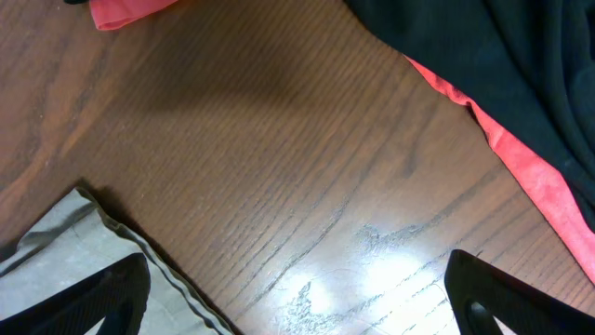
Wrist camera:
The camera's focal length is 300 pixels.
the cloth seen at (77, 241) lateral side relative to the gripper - Left
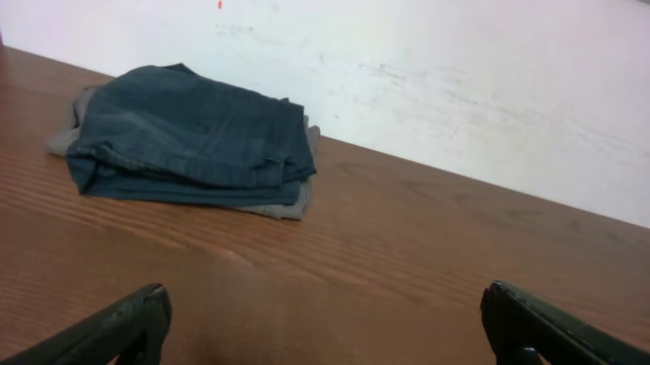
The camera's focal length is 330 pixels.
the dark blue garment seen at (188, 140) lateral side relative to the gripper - Left
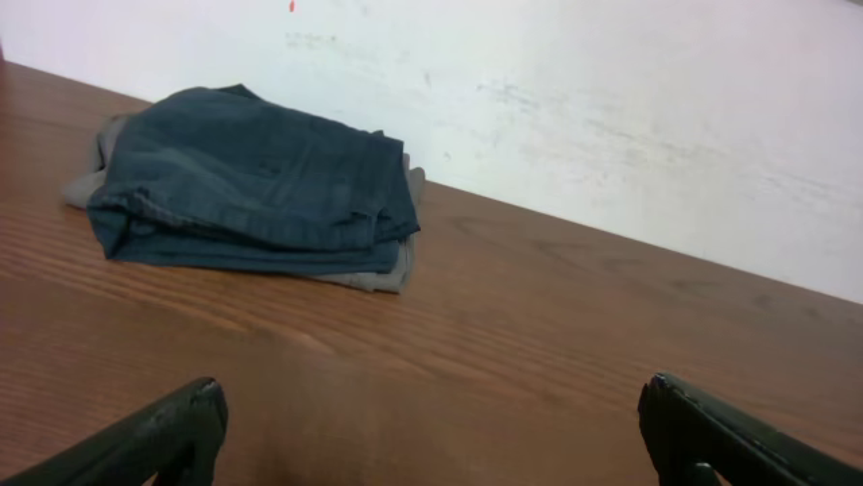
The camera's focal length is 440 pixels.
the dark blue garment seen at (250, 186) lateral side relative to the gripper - Left
